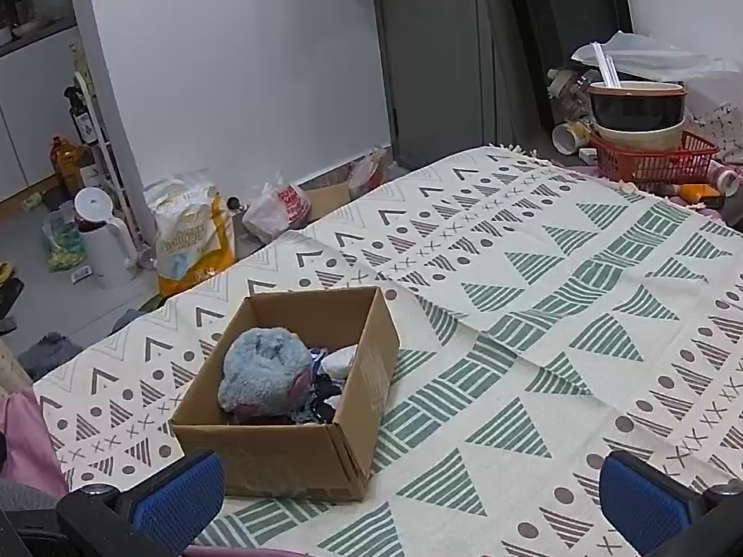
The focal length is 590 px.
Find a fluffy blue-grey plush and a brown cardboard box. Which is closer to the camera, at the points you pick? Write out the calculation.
Fluffy blue-grey plush: at (268, 363), depth ~ 52.6 cm
Brown cardboard box: at (307, 461), depth ~ 44.1 cm
Compare the depths: 44.1 < 52.6
Closer to the camera: brown cardboard box
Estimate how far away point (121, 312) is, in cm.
151.1
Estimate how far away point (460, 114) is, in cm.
172.9
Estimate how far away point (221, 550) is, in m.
0.425
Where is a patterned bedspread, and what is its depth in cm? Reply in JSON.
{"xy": [573, 320], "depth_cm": 61.0}
